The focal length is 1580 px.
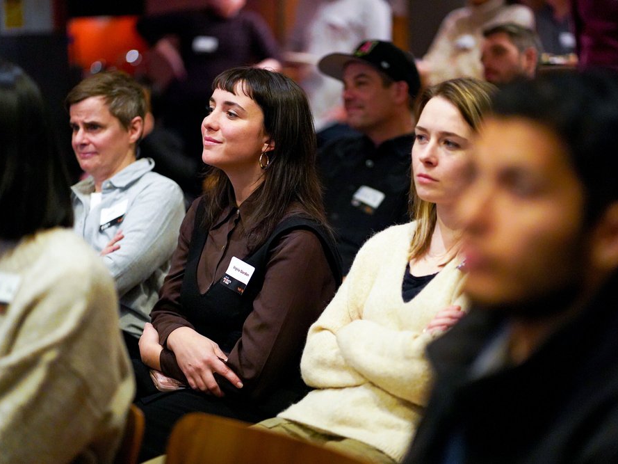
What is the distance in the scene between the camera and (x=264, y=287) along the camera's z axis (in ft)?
14.5

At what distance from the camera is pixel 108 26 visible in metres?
16.6

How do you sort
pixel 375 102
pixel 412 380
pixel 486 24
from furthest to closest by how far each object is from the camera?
pixel 486 24 > pixel 375 102 > pixel 412 380

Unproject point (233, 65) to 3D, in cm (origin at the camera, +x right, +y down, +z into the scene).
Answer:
(-55, -121, 1147)

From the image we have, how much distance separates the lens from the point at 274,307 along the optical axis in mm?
4333

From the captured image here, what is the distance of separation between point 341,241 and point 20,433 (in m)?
3.95

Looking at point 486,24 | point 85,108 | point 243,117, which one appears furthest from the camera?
point 486,24

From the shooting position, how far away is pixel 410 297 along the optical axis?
3852mm

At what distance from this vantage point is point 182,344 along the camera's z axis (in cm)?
453

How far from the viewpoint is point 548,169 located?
195cm

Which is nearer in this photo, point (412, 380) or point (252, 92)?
point (412, 380)

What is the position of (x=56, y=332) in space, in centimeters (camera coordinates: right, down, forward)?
(-46, 18, 289)

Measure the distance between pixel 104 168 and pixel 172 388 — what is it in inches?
56.2

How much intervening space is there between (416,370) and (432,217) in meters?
0.77

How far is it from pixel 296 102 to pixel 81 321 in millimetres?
2200

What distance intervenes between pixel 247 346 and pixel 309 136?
3.06ft

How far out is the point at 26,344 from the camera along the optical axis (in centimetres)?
292

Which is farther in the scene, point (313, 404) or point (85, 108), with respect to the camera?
point (85, 108)

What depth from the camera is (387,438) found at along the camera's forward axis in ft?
11.6

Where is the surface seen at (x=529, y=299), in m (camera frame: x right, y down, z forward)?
(0.27, 0.08, 1.95)

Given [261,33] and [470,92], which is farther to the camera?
[261,33]

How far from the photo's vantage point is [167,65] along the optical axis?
15.4 metres

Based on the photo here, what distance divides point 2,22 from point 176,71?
2199mm
